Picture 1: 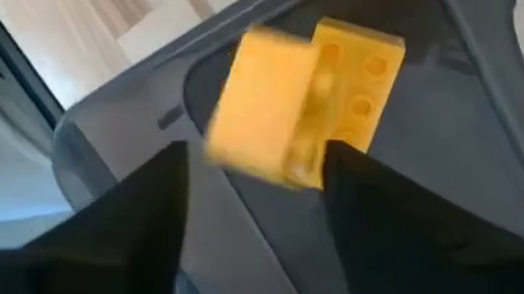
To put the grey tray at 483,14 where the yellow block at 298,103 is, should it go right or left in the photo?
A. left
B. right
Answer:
A.
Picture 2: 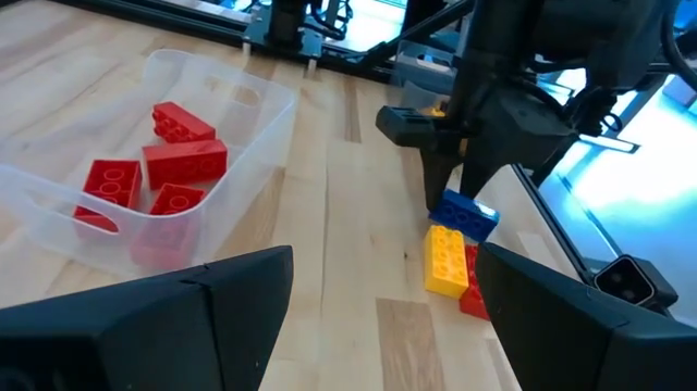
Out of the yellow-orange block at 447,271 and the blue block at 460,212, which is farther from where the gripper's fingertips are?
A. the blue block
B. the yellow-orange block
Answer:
A.
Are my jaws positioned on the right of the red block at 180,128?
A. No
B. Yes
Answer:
B.
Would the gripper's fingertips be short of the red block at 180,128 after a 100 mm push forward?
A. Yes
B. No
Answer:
A.
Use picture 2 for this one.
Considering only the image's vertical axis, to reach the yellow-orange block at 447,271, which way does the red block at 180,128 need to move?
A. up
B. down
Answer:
B.
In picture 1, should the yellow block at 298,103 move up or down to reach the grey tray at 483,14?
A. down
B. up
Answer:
B.
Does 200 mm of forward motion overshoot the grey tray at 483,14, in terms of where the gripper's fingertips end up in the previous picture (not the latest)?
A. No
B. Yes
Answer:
B.
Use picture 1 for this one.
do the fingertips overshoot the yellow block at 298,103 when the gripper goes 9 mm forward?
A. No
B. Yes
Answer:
A.
